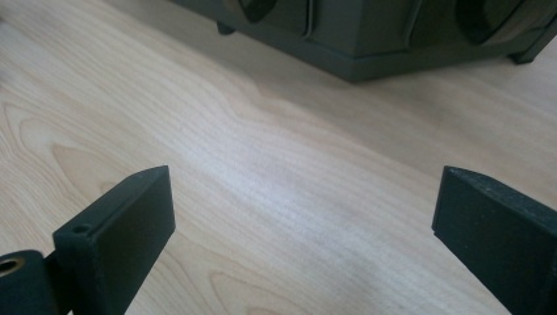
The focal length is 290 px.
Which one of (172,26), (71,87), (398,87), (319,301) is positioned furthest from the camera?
(172,26)

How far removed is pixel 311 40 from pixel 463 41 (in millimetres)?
96

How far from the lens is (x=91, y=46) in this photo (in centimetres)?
25.3

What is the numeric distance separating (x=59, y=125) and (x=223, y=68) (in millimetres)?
131

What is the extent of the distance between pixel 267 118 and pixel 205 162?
52 mm

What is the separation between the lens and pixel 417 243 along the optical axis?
0.154m

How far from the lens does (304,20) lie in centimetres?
17.3

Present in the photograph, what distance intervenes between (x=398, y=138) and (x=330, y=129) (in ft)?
0.145

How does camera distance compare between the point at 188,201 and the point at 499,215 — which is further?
the point at 188,201

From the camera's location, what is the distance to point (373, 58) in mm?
181

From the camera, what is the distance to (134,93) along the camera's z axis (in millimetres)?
222

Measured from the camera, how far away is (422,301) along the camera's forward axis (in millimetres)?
141

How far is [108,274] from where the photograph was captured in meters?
0.061

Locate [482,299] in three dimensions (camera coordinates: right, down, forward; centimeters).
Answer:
(10.1, 7.0, 14.0)

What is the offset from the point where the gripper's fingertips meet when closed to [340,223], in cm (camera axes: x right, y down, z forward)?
(2.7, 3.1, 5.0)

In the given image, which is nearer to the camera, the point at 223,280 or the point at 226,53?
the point at 223,280

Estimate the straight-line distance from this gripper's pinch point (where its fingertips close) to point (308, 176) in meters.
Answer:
0.066

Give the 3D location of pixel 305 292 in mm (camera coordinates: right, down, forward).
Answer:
(14, 70, 147)

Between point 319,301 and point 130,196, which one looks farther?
point 319,301

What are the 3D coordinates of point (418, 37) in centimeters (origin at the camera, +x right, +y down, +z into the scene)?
(8.3, -7.1, 16.8)

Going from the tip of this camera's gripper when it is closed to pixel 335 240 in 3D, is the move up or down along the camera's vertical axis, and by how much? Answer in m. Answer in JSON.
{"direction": "down", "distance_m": 0.040}

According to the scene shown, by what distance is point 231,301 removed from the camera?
0.148m

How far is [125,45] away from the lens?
0.250 metres

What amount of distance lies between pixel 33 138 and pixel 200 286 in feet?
0.568

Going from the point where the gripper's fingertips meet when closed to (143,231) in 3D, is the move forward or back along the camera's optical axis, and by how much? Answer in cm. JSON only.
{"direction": "back", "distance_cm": 3.7}

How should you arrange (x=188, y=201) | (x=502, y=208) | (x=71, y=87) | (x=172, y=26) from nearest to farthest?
(x=502, y=208) < (x=188, y=201) < (x=71, y=87) < (x=172, y=26)

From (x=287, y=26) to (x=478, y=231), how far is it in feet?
0.533
